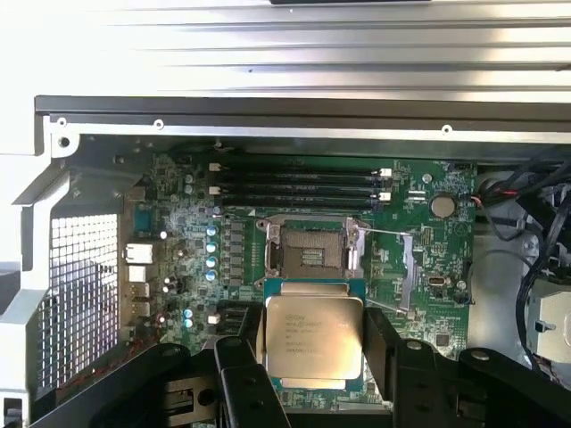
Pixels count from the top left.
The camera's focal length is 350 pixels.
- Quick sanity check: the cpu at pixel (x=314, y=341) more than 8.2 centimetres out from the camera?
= Yep.
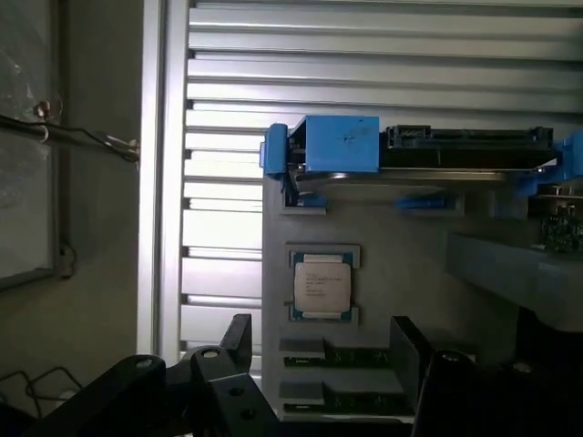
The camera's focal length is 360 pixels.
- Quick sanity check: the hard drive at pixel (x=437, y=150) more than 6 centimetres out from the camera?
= Yep.
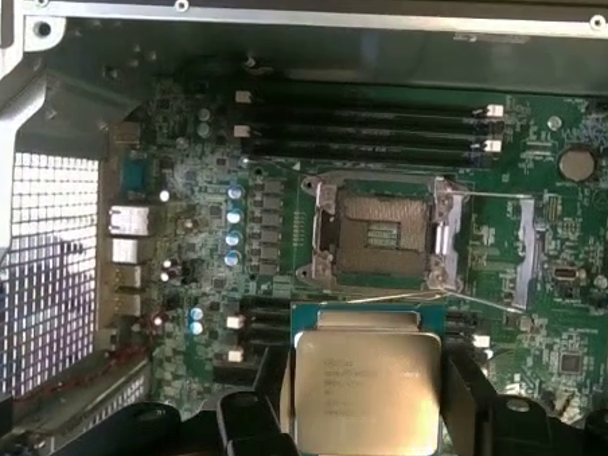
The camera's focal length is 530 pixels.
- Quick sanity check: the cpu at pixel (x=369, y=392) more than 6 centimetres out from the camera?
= Yep.
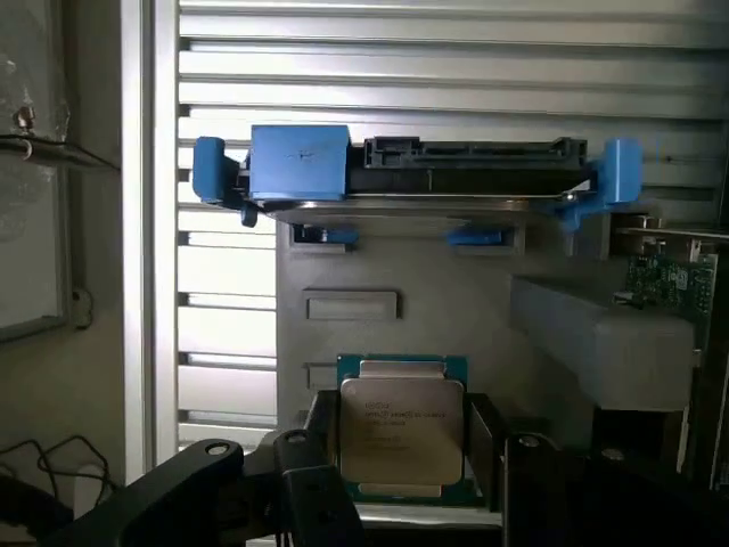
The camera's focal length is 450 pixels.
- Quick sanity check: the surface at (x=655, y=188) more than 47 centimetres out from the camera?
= Nope.
